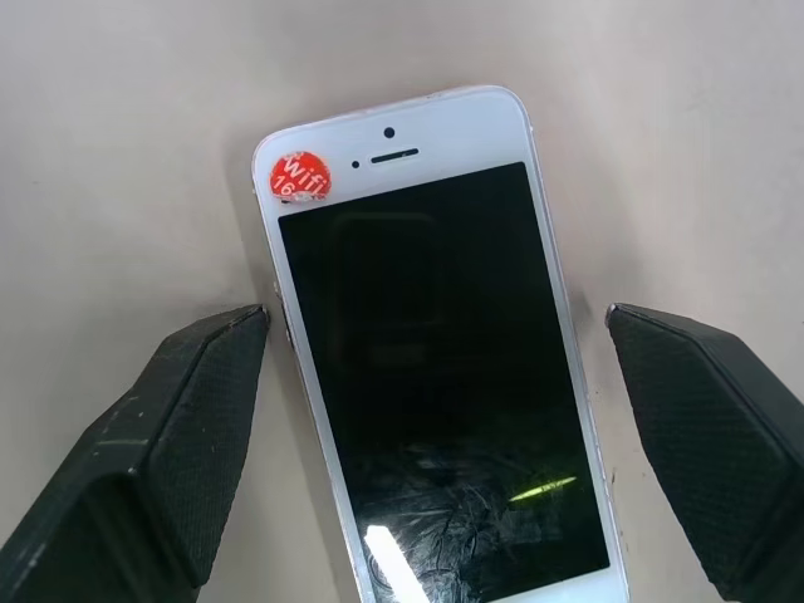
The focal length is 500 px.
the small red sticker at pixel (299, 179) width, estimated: 11 millimeters
